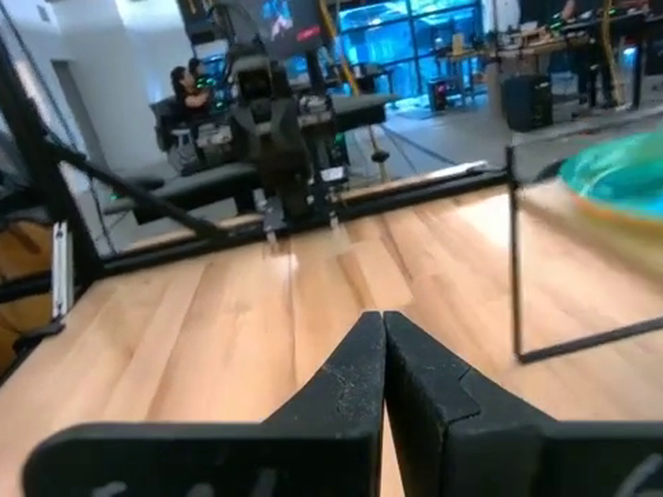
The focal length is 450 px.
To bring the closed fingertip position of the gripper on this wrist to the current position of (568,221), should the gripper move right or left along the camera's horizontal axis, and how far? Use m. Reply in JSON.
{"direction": "right", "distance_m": 0.117}

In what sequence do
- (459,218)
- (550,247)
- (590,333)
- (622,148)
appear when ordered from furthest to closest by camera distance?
(459,218), (550,247), (590,333), (622,148)

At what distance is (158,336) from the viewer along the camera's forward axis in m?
0.53

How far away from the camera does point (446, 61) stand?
535.1cm

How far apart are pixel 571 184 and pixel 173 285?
566mm

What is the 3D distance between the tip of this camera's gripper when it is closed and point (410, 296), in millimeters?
390

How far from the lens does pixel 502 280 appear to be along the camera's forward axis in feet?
1.58

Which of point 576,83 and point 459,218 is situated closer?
point 459,218

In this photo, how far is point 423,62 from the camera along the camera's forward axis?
5371 millimetres

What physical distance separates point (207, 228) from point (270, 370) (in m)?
0.38

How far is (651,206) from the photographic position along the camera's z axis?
8.86 inches

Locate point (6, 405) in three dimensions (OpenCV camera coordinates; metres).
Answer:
(-0.336, 0.162, 0.464)

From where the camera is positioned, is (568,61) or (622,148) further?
(568,61)

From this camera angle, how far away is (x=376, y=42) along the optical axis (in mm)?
5302

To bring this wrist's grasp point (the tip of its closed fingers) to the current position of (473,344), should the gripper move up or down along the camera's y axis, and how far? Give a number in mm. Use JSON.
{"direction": "down", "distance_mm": 66}

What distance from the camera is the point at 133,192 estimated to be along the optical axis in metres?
0.70

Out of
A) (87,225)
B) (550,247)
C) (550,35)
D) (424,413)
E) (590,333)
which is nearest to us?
(424,413)

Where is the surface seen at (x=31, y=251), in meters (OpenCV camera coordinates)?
(-0.780, 0.010, 1.173)

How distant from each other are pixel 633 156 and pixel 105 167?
687 millimetres

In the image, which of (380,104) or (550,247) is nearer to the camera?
(550,247)

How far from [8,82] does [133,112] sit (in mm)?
4812

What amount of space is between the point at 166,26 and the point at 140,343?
500.5 cm

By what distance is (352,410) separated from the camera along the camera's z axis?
0.197 feet

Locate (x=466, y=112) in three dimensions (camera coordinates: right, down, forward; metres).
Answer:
(1.731, -1.741, 5.691)

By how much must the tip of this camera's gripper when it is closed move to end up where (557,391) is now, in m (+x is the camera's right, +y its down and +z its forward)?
(0.152, 0.085, 0.212)

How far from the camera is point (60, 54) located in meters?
4.69

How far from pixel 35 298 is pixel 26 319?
160mm
